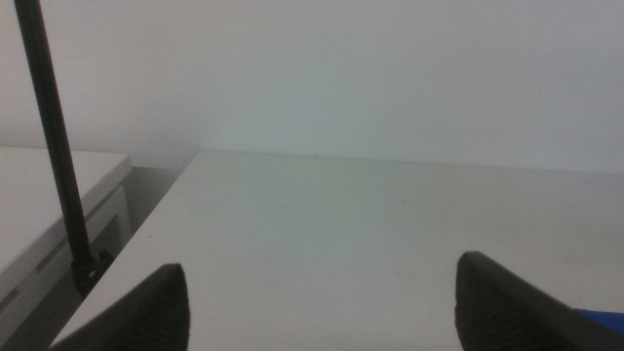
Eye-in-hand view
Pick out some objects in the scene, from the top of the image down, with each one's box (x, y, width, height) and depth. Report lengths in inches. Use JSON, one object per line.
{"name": "black metal pole", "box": [15, 0, 79, 266], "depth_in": 15.2}
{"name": "white table", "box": [0, 147, 132, 198], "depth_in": 17.5}
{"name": "white table", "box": [58, 151, 566, 200], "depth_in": 17.3}

